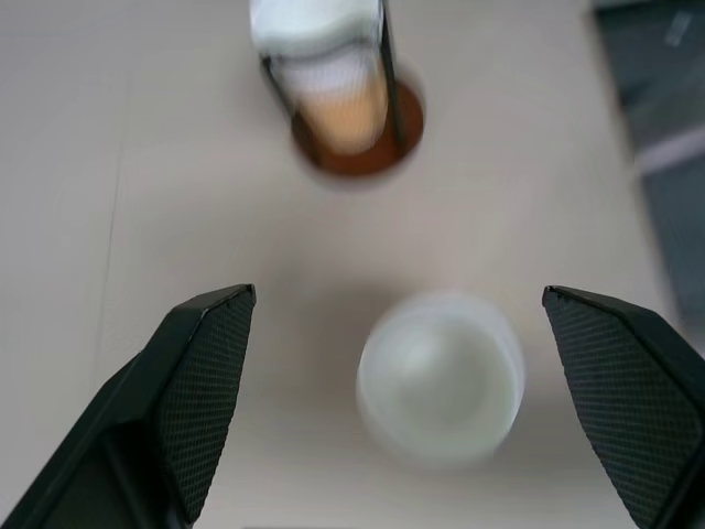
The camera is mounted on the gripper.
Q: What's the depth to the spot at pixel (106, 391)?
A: ~0.062 m
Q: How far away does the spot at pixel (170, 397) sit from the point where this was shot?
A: ~0.062 m
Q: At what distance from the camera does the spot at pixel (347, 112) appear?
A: ~0.265 m
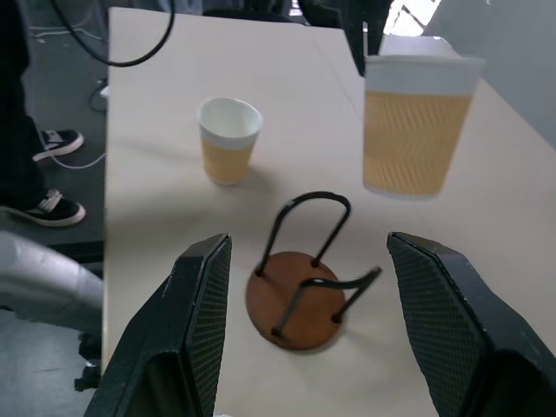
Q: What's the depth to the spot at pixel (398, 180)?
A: ~0.245 m
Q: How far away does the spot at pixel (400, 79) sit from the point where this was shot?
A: ~0.211 m
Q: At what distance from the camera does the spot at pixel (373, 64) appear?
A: ~0.215 m
